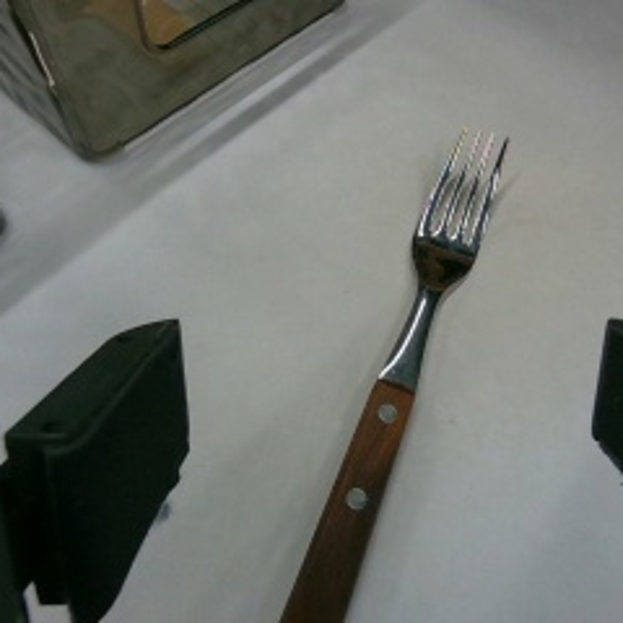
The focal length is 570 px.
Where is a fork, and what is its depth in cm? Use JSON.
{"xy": [452, 224], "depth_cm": 21.5}
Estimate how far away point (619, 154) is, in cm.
24.1
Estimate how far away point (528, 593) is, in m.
0.16
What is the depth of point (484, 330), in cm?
19.5
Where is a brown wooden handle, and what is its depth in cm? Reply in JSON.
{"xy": [317, 600], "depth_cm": 14.6}
